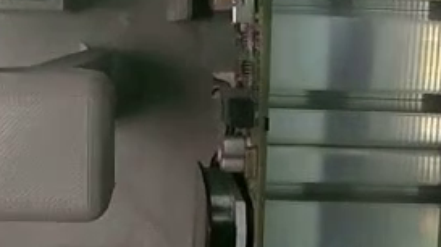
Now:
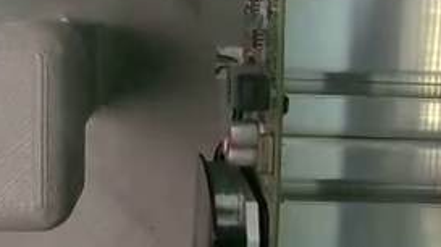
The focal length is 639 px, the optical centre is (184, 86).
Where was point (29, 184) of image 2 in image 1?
[78, 189]
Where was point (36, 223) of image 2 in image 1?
[82, 216]
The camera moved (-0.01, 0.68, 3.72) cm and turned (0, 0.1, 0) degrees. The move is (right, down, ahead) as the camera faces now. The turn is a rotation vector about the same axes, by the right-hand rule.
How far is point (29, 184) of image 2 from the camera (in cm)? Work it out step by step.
Same point in image 1: (78, 189)
Lens distortion: small
Corrected for the turn = (78, 189) rotated by (0, -0.1, 0) degrees = (77, 189)
Shift in x = 77 - 29 = 48 px
Pixels from centre = 77 - 184 = -107 px
Depth = (focal length * move right - pixels from centre * move ahead) / shift = (639 * (-0.01) - (-107) * 3.72) / 48 = (-6.39 - (-398.04)) / 48 = 391.65 / 48 = 8.2 cm
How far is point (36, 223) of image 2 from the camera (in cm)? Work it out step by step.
Same point in image 1: (82, 216)
Lens distortion: small
Corrected for the turn = (82, 216) rotated by (0, -0.1, 0) degrees = (81, 216)
Shift in x = 81 - 36 = 45 px
Pixels from centre = 81 - 184 = -103 px
Depth = (focal length * move right - pixels from centre * move ahead) / shift = (639 * (-0.01) - (-103) * 3.72) / 45 = (-6.39 - (-383.16)) / 45 = 376.77 / 45 = 8.4 cm
